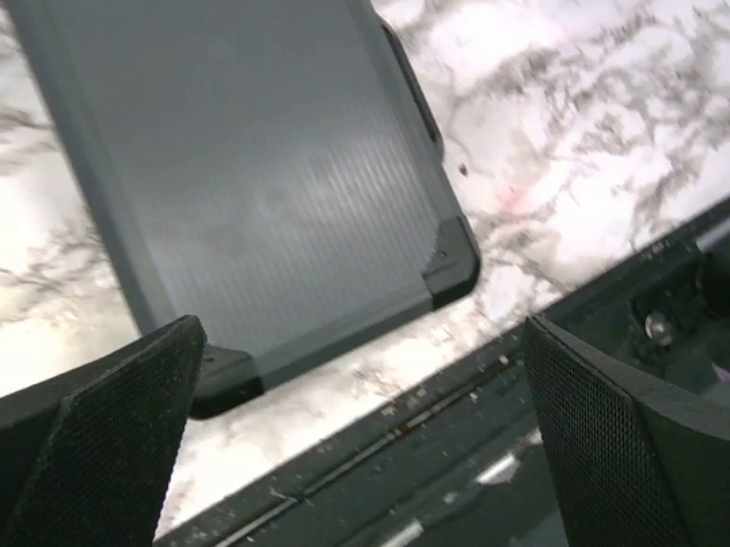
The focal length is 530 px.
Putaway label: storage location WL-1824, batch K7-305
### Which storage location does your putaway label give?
WL-1824

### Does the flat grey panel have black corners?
Yes, its visible corners are black.

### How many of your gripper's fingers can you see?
Two

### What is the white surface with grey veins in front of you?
A marble-patterned countertop

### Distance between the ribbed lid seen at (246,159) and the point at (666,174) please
Around 17.3 inches.

